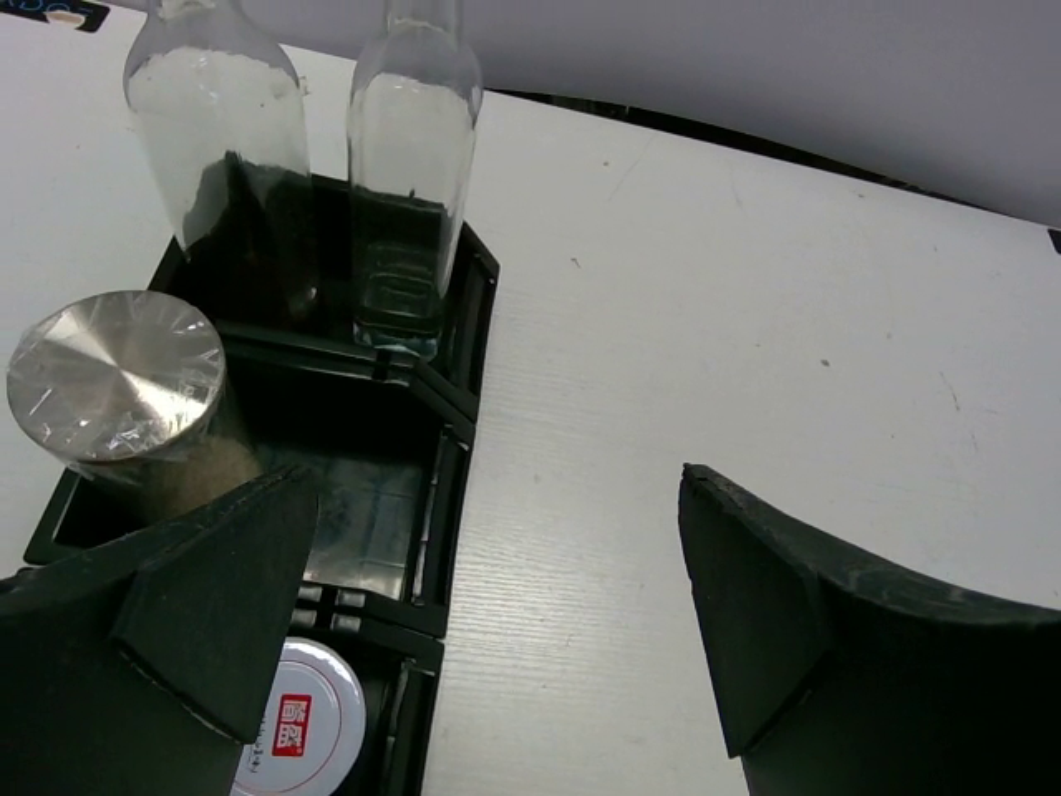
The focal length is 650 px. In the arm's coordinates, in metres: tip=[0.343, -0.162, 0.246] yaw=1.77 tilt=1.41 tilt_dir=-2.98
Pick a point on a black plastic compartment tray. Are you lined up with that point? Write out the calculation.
Black plastic compartment tray: pixel (451, 373)
Going straight down, the gripper lands at: (415, 628)
Error right in the image ≈ 0.008 m
Error up in the image ≈ 0.143 m
Image right, in the arm's axes = (cos(yaw), sin(yaw)) = (cos(1.77), sin(1.77)) = (-0.198, 0.980)
Image up, in the arm's axes = (-sin(yaw), cos(yaw)) = (-0.980, -0.198)
Move = error right · image right + error up · image up = 0.008 · (-0.198, 0.980) + 0.143 · (-0.980, -0.198) = (-0.142, -0.020) m
New position = tip + move = (0.343, -0.162) + (-0.142, -0.020) = (0.201, -0.182) m
Distance to move = √((-0.142)² + (-0.020)²) = 0.143 m
Lined up (within 0.02 m)? 0.143 ≥ 0.02, so no
